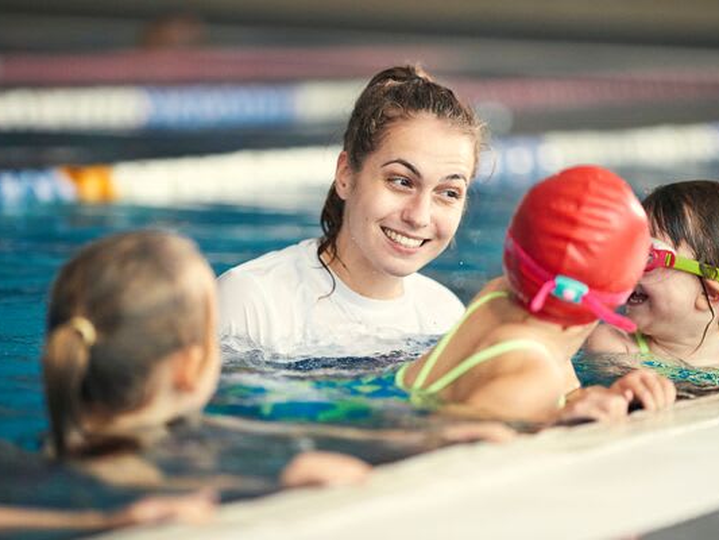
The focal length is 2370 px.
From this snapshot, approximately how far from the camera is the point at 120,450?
415 cm

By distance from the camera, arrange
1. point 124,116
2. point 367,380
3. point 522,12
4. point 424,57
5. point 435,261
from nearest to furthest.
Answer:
point 367,380, point 435,261, point 124,116, point 424,57, point 522,12

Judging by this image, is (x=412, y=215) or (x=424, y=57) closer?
(x=412, y=215)

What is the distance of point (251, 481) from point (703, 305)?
2.78 m

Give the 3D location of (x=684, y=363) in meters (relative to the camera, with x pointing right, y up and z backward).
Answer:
(0.94, -0.27, -6.82)

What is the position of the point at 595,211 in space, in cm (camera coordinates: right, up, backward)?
(47, 12, -470)

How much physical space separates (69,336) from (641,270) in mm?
1494

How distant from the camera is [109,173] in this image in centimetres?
1423

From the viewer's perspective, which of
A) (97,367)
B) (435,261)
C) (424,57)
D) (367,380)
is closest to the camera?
(97,367)

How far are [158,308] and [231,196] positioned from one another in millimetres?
10301

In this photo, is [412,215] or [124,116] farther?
[124,116]

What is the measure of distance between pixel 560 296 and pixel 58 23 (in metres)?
24.6

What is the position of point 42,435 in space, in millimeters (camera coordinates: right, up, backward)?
(-627, -327, -4681)

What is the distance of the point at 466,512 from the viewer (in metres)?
4.07

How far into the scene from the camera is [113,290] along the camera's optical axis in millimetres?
3981

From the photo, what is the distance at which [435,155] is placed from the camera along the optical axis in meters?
6.20

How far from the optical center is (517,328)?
15.8ft

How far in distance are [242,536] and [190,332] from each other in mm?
635

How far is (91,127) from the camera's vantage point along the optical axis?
18149 millimetres

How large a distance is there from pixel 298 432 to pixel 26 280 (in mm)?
4752

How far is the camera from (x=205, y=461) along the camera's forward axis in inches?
168

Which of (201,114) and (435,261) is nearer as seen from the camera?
(435,261)

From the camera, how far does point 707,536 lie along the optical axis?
474cm
